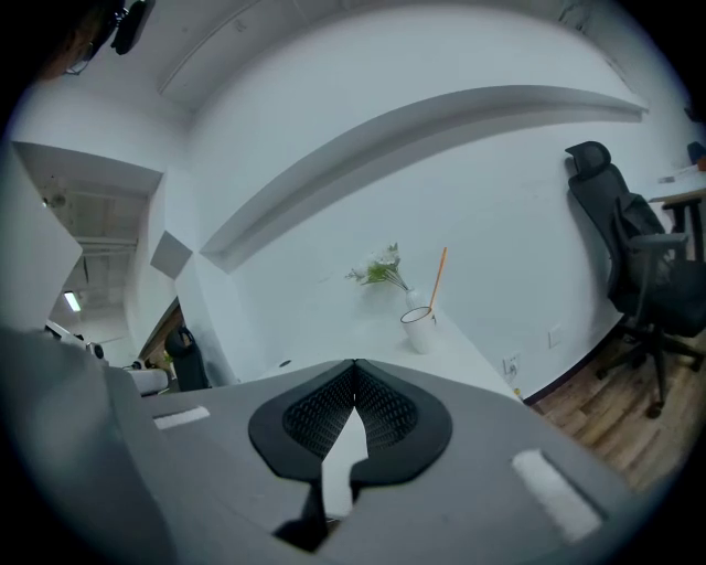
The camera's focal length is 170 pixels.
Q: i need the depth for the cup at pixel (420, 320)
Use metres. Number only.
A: 0.34
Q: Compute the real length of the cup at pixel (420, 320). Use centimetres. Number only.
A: 10
